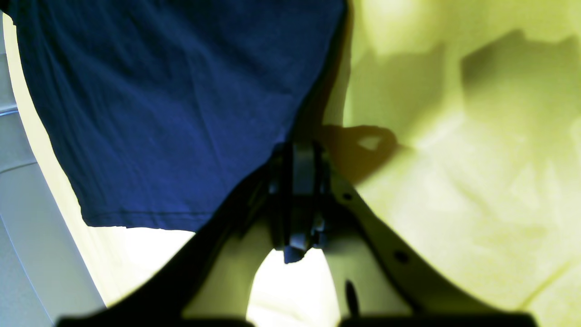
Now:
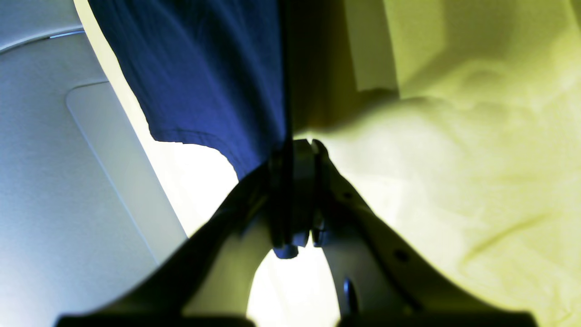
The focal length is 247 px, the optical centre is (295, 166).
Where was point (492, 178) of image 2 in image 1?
[520, 230]
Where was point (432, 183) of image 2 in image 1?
[455, 243]
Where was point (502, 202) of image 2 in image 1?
[535, 255]
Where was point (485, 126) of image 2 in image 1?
[505, 178]
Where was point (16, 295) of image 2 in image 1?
out of view
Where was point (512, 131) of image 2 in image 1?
[532, 180]
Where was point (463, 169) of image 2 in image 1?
[487, 223]
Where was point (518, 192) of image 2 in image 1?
[550, 241]
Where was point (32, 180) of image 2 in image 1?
out of view
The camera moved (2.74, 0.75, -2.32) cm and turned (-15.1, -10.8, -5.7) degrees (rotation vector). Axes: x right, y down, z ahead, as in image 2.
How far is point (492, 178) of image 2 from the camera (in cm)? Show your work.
Match in image 1: (520, 230)
Lens distortion: small
Without the rotation = (520, 230) rotated by (15.1, 10.8, 5.7) degrees = (602, 198)
Shift in x = 602 − 492 = 110 px
Pixels from centre = 602 − 295 = 307 px
Depth = (focal length × move right − pixels from centre × move ahead) / shift = (247 × 2.74 − 307 × (-2.32)) / 110 = (676.78 − (-712.24)) / 110 = 1389.02 / 110 = 12.6 cm
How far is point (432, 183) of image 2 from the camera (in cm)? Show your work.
Match in image 1: (455, 243)
Lens distortion: small
Without the rotation = (455, 243) rotated by (15.1, 10.8, 5.7) degrees = (512, 201)
Shift in x = 512 − 432 = 80 px
Pixels from centre = 512 − 295 = 217 px
Depth = (focal length × move right − pixels from centre × move ahead) / shift = (247 × 2.74 − 217 × (-2.32)) / 80 = (676.78 − (-503.44)) / 80 = 1180.22 / 80 = 14.8 cm
